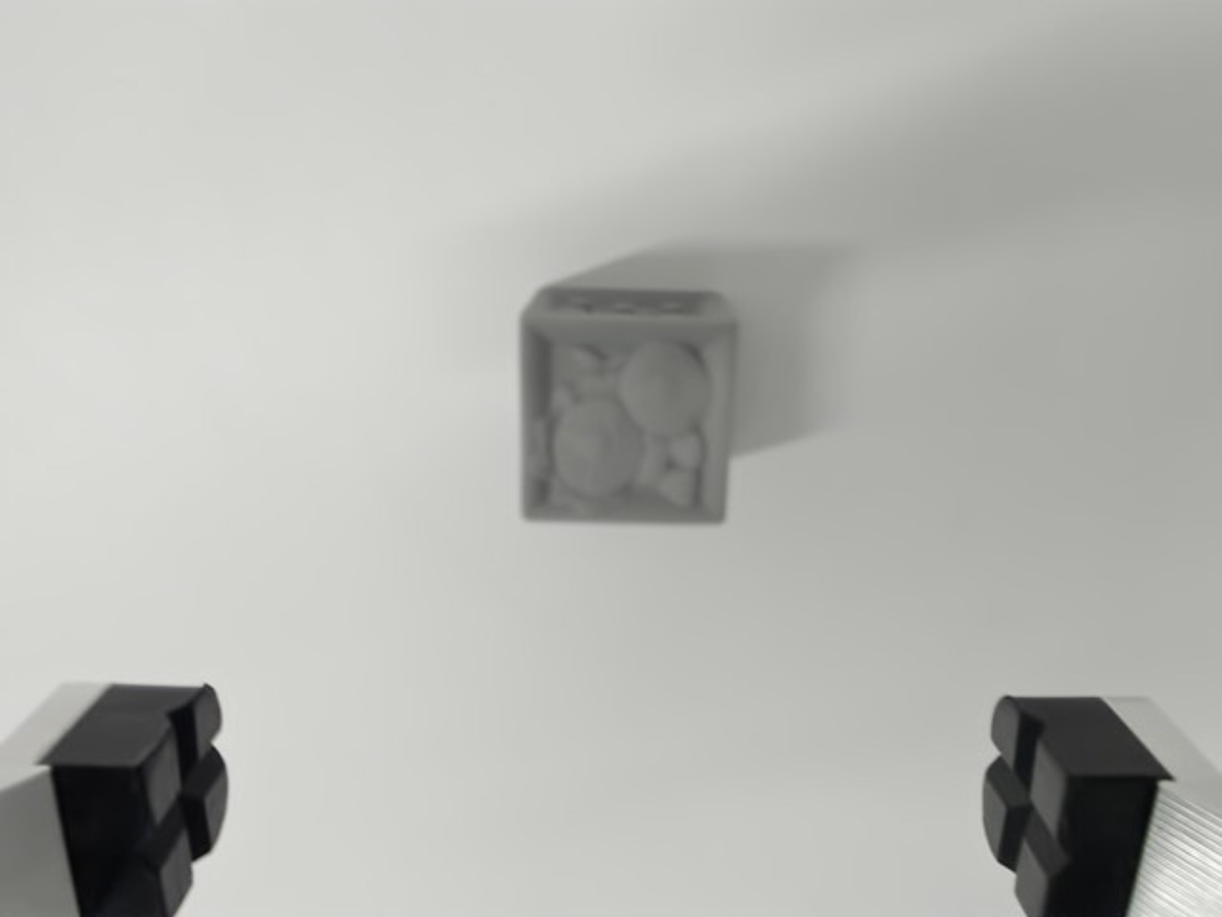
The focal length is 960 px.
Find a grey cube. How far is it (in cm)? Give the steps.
Pixel: (625, 367)
Opposite edges: (524, 404), (730, 404)
Span in the image = 730 - 524 = 206 px
Real span: about 5.2 cm
Distance = focal length * real span / span in the image = 960 * 5.2 / 206 = 24.2 cm
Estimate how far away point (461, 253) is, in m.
0.281
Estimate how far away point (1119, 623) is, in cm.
31.5
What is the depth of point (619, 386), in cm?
24.2
